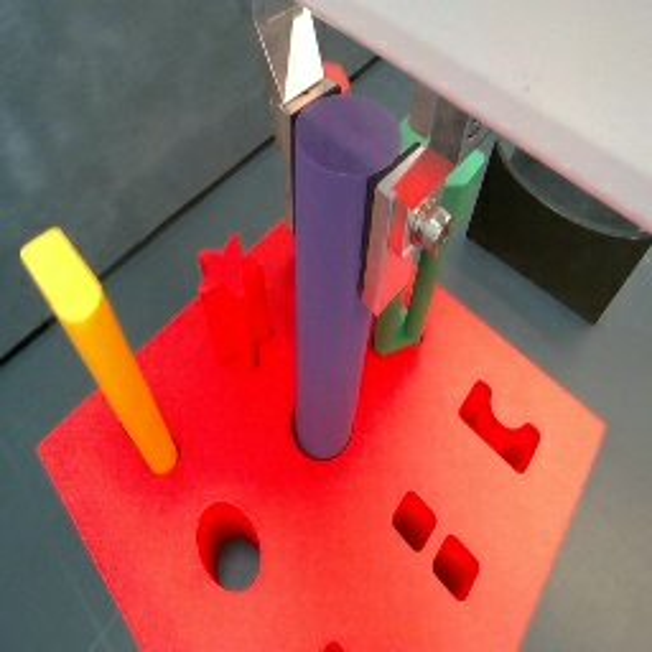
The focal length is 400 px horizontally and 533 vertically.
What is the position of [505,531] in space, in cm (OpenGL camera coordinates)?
(9.5, -7.7, -20.2)

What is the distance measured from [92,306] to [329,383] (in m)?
0.094

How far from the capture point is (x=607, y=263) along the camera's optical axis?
0.972 feet

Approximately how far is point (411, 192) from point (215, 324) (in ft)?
0.461

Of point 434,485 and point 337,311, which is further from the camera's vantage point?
point 434,485

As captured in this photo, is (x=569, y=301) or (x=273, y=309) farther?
(x=569, y=301)

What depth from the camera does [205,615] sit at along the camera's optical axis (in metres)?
0.182

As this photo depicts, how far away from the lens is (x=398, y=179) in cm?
11.1

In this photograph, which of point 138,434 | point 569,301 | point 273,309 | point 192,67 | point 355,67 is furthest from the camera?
point 355,67

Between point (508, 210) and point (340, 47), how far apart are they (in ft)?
0.864

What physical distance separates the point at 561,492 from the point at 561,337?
14.2 cm

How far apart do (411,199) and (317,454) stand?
136 mm

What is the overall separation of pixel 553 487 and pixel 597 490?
0.263 feet

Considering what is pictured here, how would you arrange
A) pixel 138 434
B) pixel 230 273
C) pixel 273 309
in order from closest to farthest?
pixel 138 434
pixel 230 273
pixel 273 309

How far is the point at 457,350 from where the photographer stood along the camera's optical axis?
0.251 m

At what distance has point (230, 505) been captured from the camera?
0.207m

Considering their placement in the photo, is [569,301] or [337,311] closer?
[337,311]

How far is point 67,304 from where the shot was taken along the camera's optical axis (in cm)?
13.4

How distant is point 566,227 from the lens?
305mm

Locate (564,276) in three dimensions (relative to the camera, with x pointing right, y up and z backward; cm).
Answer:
(20.2, 3.2, -32.5)

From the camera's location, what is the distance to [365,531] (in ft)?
0.659

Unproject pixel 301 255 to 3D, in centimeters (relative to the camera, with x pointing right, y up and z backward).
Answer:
(-0.6, 1.9, -14.2)

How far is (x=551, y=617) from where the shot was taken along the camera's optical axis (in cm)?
22.9
